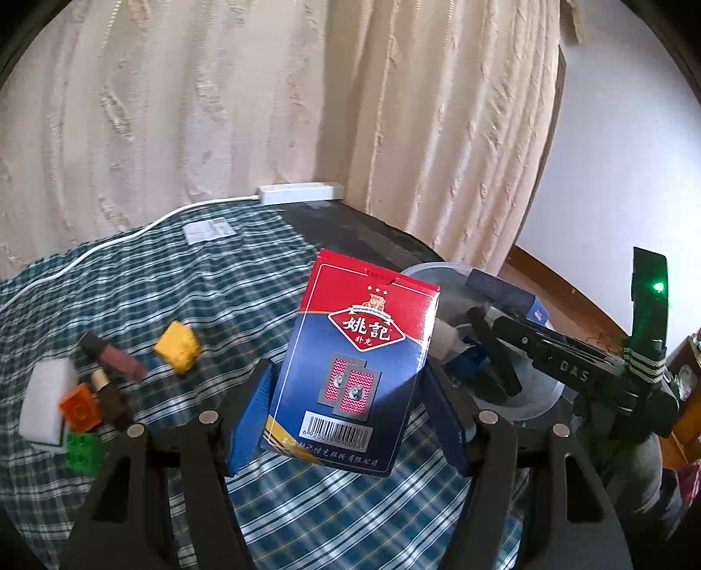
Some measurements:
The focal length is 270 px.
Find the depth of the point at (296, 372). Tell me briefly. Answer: Somewhere near 0.103 metres.
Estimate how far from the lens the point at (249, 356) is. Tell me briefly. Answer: Roughly 0.221 metres.
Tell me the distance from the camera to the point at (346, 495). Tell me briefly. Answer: Its depth is about 0.144 metres.
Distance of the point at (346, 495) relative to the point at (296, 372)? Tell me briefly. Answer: Roughly 0.113 metres.
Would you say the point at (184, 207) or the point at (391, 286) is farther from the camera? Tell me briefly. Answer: The more distant is the point at (184, 207).
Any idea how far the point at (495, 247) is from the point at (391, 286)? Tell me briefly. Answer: They're about 1.362 metres apart.
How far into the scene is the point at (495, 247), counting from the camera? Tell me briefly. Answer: The point at (495, 247) sits about 1.223 metres away.
